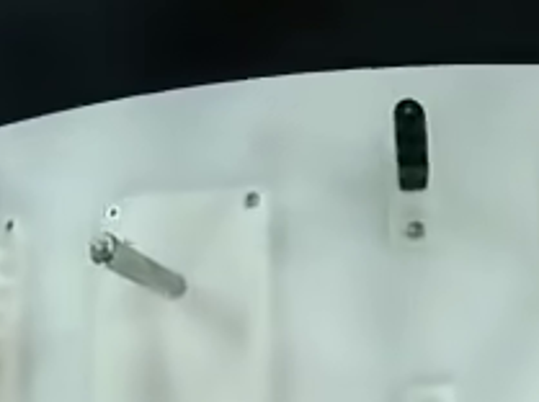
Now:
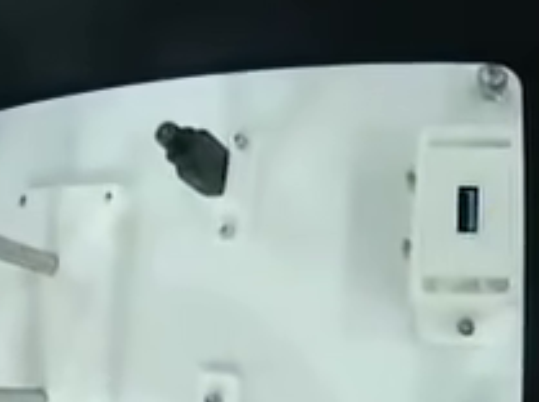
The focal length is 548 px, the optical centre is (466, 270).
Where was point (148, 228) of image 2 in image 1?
[304, 235]
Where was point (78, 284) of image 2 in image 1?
[223, 305]
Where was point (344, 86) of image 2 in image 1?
[508, 85]
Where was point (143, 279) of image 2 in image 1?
[308, 293]
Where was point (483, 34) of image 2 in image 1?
out of view
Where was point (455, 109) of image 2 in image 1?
out of view
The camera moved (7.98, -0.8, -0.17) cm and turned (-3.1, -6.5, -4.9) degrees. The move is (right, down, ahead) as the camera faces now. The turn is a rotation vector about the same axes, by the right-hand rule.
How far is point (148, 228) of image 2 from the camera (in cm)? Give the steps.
In image 1: (304, 235)
Lens distortion: too large to triangulate
Estimated depth ≈ 16.3 cm
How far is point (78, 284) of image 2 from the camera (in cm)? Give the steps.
In image 1: (223, 305)
Lens distortion: too large to triangulate
Estimated depth ≈ 15.9 cm
